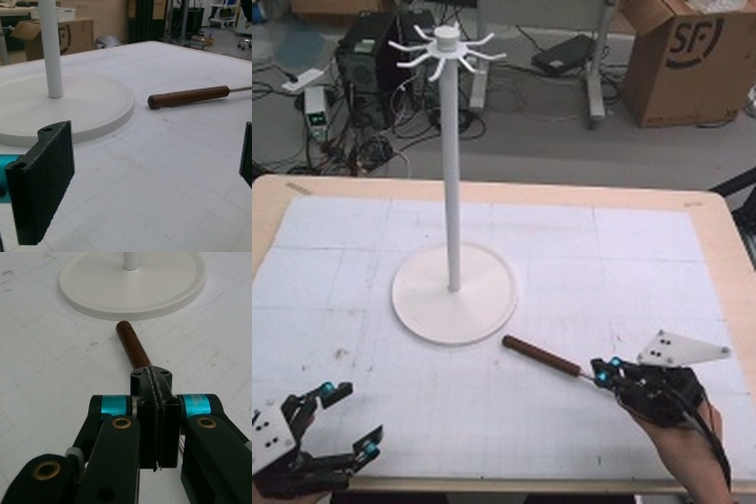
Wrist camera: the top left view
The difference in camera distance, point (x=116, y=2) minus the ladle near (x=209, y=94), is two hundred seventy centimetres.
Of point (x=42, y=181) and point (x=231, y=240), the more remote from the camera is point (x=231, y=240).
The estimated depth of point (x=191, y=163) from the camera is twenty-three centimetres.
